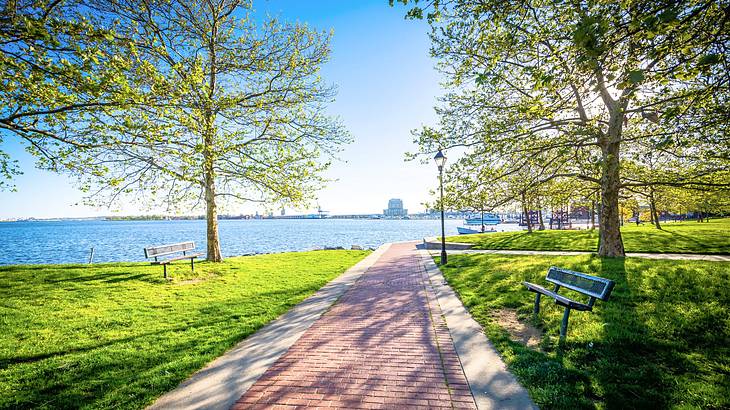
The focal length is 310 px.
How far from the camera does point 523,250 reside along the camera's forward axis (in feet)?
58.0

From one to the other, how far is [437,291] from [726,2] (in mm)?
7528

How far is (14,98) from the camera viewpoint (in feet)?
22.3

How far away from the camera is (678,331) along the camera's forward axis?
5.05 meters

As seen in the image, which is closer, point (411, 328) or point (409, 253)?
point (411, 328)

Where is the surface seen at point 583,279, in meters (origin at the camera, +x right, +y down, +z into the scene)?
(3.90, 1.33, 5.49)

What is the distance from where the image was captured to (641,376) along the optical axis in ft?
12.4

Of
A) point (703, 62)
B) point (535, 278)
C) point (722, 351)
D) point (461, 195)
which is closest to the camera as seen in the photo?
point (703, 62)

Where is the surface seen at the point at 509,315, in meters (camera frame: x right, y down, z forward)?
(3.06, 2.34, 6.51)

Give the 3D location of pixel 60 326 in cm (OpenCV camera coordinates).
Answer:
(-601, 240, 607)

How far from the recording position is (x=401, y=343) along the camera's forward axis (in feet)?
17.0

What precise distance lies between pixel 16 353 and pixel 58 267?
8.65 metres

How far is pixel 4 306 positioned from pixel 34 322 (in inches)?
70.3

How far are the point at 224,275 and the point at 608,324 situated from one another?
11.2 meters

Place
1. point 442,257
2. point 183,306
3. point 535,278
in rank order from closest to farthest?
point 183,306 → point 535,278 → point 442,257

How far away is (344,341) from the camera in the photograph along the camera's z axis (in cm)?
529

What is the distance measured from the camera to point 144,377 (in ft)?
13.6

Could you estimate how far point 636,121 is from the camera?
40.4 feet

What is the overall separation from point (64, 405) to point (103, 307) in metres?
4.71

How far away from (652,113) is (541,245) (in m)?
10.1

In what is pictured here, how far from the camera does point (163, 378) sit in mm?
4070

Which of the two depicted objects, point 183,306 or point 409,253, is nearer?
point 183,306
